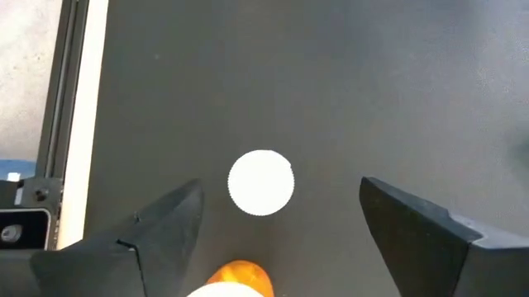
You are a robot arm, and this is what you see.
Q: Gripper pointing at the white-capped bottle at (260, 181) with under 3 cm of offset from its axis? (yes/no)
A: Yes
